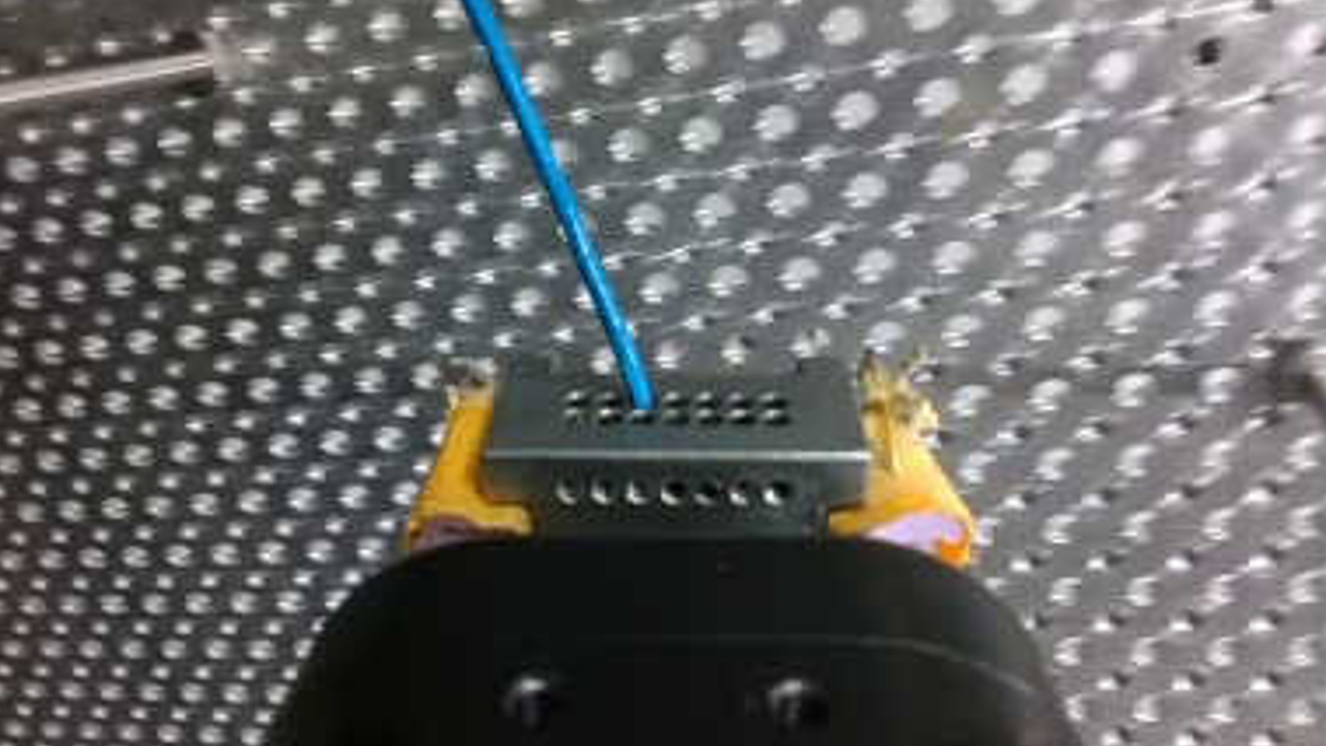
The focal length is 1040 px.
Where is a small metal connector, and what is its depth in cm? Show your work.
Location: (673, 425)
Edge pixels: (484, 446), (865, 446)
Size in pixels = 865 - 484 = 381 px
Physical size ~ 4.4 cm
Depth = focal length * physical size / size in pixels = 1040 * 4.4 / 381 = 12.0 cm
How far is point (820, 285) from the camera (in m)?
0.280
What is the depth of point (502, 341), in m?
0.311
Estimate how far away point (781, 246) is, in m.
0.279
